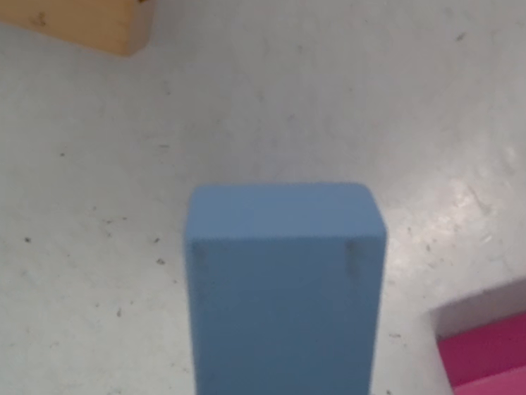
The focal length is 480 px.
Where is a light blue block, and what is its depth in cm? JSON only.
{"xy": [282, 245], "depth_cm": 6.7}
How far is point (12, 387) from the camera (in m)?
0.14
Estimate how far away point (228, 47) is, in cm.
10.0
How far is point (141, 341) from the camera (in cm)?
13.0
